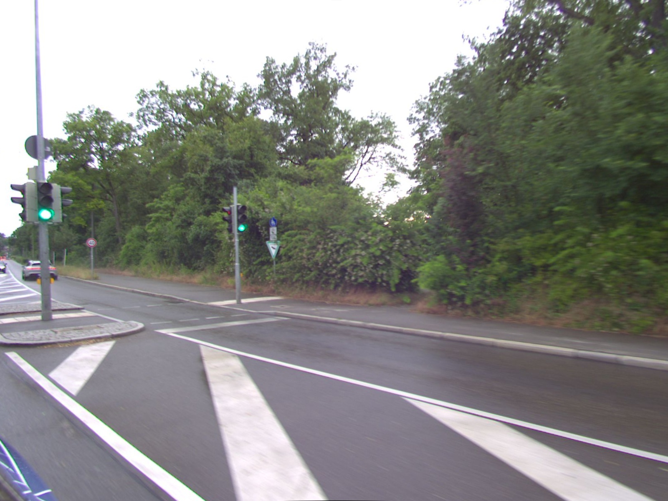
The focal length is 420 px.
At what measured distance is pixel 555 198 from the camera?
9.99 metres

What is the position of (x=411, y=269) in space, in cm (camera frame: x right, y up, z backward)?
(258, -61, -1386)

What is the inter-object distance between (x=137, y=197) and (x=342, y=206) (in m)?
40.1

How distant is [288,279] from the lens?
16.9 m

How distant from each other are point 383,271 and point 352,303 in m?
1.46

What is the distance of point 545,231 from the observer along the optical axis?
9937 mm

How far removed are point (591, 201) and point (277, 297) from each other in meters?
11.0

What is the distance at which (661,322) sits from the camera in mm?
7867

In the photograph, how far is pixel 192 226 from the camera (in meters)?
26.9

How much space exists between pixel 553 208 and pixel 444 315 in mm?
3574

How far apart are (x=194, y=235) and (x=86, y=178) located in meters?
30.6

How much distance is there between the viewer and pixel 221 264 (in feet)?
81.6

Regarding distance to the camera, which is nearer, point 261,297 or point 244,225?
point 244,225

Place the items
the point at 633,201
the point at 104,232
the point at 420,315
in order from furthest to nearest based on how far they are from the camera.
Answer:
1. the point at 104,232
2. the point at 420,315
3. the point at 633,201

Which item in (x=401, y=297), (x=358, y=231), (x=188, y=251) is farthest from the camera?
(x=188, y=251)

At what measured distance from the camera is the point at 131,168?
5044cm

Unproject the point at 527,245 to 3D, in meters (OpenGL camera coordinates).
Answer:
(4.65, 0.12, -9.94)

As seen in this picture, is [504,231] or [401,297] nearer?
[504,231]

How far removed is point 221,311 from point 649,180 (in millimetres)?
10784

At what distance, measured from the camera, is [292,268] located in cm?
1642

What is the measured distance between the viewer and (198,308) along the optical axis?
43.3 feet

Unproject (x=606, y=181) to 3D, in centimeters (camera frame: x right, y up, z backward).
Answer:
(550, 136, -836)
